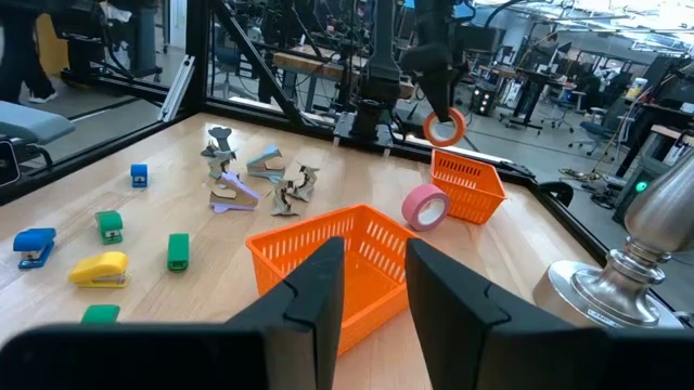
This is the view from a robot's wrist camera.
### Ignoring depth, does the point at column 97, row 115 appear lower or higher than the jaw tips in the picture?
higher

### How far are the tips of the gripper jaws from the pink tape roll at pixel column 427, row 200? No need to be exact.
35 cm

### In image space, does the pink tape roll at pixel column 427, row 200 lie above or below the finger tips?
above

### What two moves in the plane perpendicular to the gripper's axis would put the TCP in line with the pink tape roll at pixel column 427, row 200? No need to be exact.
9 cm right; 11 cm down

